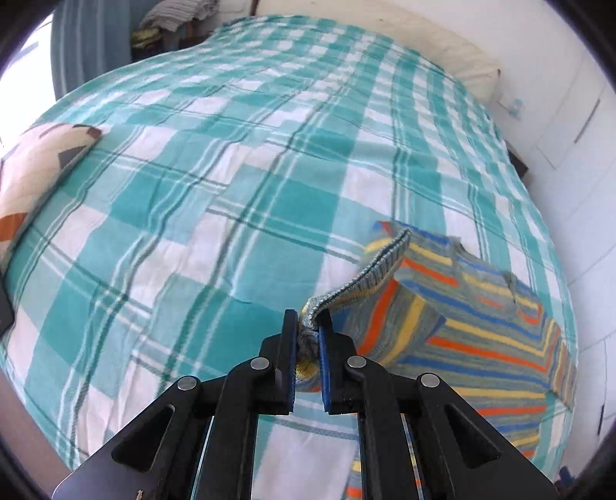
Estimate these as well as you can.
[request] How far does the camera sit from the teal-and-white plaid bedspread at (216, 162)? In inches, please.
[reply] approx. 11.0 in
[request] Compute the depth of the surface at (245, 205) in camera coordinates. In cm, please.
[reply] approx. 25.6 cm
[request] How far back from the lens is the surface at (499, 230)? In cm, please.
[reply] approx. 34.9 cm
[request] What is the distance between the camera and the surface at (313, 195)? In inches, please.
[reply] approx. 11.3 in
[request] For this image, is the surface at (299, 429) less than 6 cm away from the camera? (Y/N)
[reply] N
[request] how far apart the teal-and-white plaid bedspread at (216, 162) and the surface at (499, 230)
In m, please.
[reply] approx. 0.508 m
